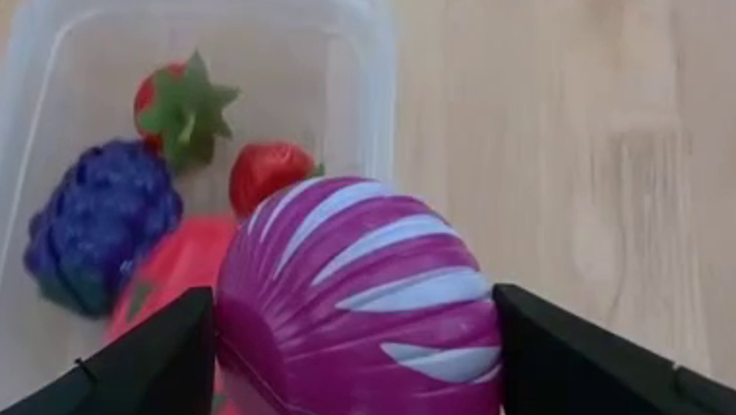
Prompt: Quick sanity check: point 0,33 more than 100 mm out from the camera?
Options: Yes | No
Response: Yes

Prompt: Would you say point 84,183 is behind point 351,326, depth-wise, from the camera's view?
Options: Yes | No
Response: Yes

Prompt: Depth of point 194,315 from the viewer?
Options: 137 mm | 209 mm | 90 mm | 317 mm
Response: 90 mm

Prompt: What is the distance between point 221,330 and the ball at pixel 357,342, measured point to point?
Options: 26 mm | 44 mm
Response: 26 mm

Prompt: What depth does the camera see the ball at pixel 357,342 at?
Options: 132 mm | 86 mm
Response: 86 mm

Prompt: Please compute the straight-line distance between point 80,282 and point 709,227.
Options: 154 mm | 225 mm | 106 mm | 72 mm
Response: 225 mm

